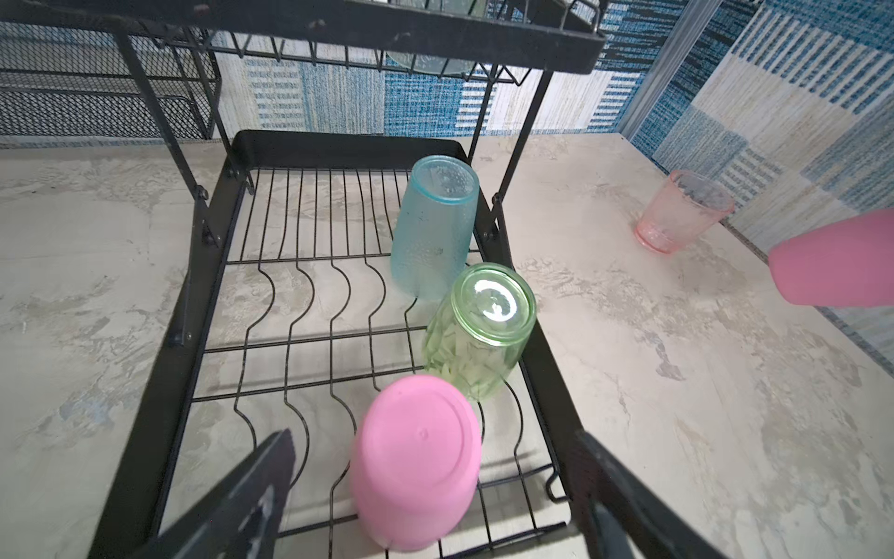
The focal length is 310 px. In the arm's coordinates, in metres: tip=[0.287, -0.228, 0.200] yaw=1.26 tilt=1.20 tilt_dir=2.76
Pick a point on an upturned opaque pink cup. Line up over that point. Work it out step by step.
Upturned opaque pink cup: at (416, 460)
Going straight down, the gripper lands at: (404, 488)
Offset right in the picture ~ 0.004 m
Offset up in the picture ~ 0.010 m
Picture right, in the arm's axes = (cos(yaw), sin(yaw)) = (cos(1.26), sin(1.26)) = (0.306, 0.952)
Picture up, in the arm's axes = (-sin(yaw), cos(yaw)) = (-0.952, 0.306)
Move = offset right * picture right + offset up * picture up = 0.004 * (0.306, 0.952) + 0.010 * (-0.952, 0.306) = (-0.008, 0.007) m
New position = tip + move = (0.287, -0.228) + (-0.008, 0.007) = (0.279, -0.221) m
Distance to move = sqrt((-0.008)**2 + 0.007**2) = 0.011 m
Lined up already (within 0.02 m)? 0.011 < 0.02, so yes
